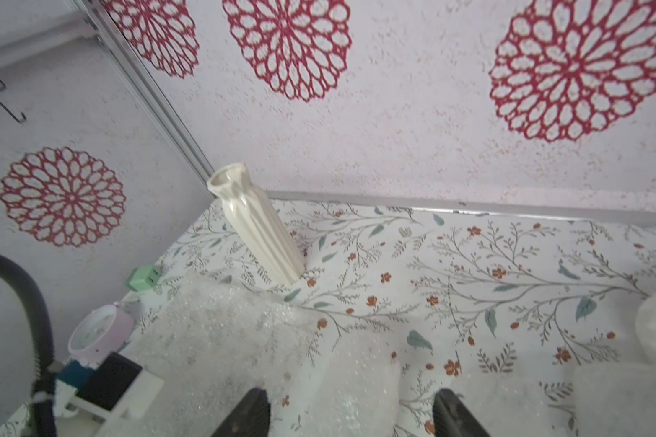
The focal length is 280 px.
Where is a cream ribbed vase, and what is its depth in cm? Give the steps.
Location: (248, 208)
Endpoints: (221, 168), (295, 280)
Span in pixels = √((295 - 221)² + (280 - 168)²) = 134 px
Actual span ≈ 18.6 cm
Distance = focal length · actual span / span in pixels = 280 · 18.6 / 134 = 38.9 cm
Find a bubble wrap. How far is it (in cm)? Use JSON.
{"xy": [502, 400], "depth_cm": 21.5}
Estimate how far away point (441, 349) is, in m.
0.322
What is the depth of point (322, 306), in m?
0.409
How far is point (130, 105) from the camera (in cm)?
58.4
